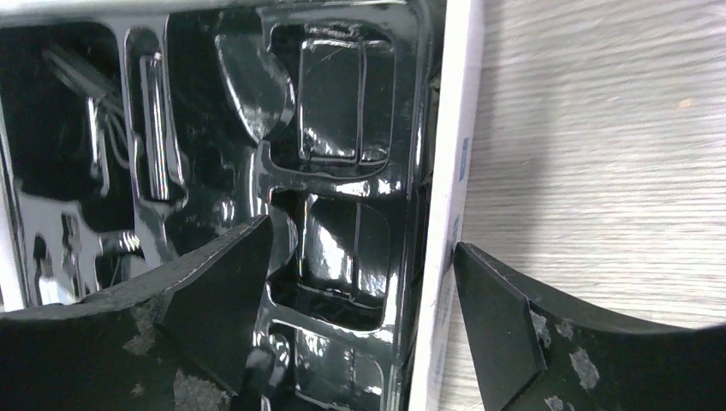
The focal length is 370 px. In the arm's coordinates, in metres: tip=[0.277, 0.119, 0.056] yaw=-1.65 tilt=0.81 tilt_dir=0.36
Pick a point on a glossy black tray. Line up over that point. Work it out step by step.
Glossy black tray: at (308, 119)
Going straight down, the gripper lands at: (394, 226)
Gap right in the image ≈ -0.022 m
Gap up in the image ≈ 0.051 m
Image right, in the arm's axes = (cos(yaw), sin(yaw)) = (cos(-1.65), sin(-1.65)) = (-0.079, -0.997)
Image up, in the arm's axes = (-sin(yaw), cos(yaw)) = (0.997, -0.079)
Move = gap right · image right + gap up · image up = -0.022 · (-0.079, -0.997) + 0.051 · (0.997, -0.079) = (0.053, 0.018) m
New position = tip + move = (0.277, 0.119) + (0.053, 0.018) = (0.330, 0.137) m
Length of the move = √(0.053² + 0.018²) = 0.056 m
Lined up already (within 0.02 m)? 0.056 ≥ 0.02, so no
